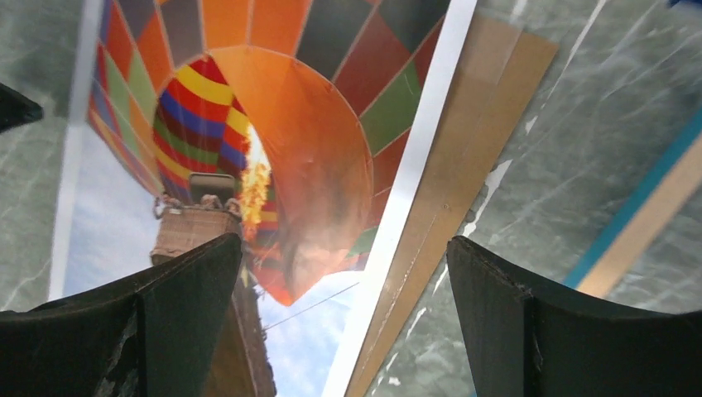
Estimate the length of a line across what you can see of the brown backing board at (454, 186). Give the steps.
Physical size: about 22.3 cm
Endpoints: (391, 346), (517, 29)
Size in the image = sqrt((517 - 391)^2 + (346 - 29)^2) = 341 px
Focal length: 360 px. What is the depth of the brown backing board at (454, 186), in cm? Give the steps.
Distance from the camera = focal length * physical size / size in the image = 360 * 22.3 / 341 = 23.5 cm
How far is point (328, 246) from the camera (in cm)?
26.0
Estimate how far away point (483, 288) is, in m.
0.106
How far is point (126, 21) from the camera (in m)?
0.281
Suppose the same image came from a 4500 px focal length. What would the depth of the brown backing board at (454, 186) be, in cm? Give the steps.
Distance from the camera = focal length * physical size / size in the image = 4500 * 22.3 / 341 = 294.3 cm
